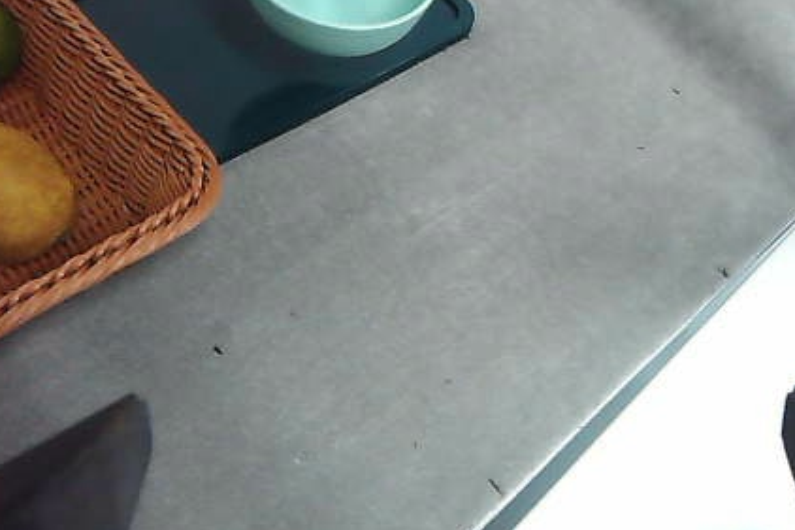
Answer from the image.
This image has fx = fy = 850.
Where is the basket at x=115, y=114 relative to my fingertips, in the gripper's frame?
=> left: 19 centimeters, then down: 4 centimeters, then forward: 33 centimeters
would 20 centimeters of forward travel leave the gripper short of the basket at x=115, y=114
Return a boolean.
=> true
